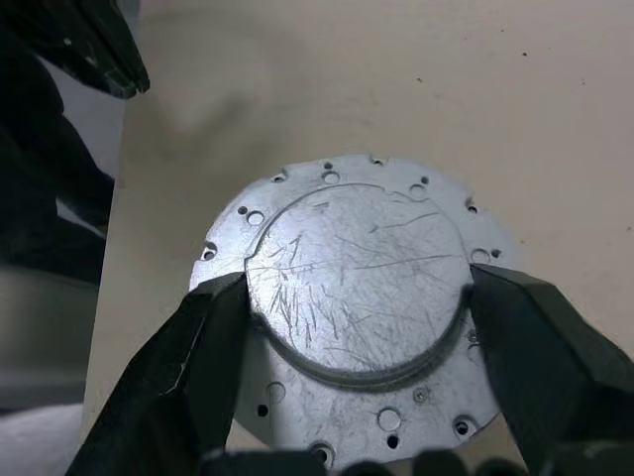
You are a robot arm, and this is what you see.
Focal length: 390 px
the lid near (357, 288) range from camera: 10 cm
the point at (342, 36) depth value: 21 cm
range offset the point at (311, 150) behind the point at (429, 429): 9 cm
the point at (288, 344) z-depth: 9 cm
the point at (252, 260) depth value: 10 cm
